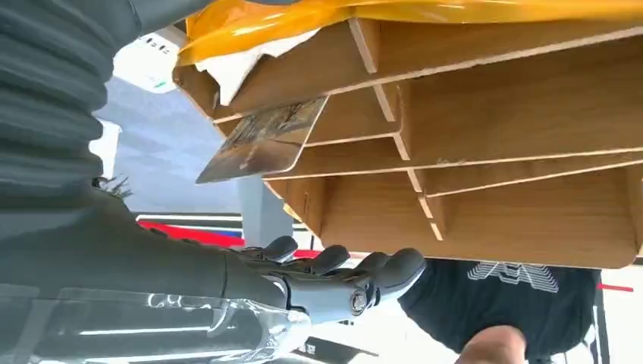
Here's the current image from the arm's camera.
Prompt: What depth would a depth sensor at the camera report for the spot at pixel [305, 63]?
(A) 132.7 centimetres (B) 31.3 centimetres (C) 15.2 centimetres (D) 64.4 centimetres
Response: (C)

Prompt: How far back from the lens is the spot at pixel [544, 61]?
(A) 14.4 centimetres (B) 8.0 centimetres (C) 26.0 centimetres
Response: (A)

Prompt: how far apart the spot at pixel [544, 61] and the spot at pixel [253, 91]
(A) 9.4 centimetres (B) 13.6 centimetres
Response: (B)

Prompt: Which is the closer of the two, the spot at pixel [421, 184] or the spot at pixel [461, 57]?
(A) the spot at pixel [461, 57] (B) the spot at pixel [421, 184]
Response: (A)

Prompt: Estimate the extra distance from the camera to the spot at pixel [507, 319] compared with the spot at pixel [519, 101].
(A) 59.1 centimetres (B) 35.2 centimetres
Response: (A)

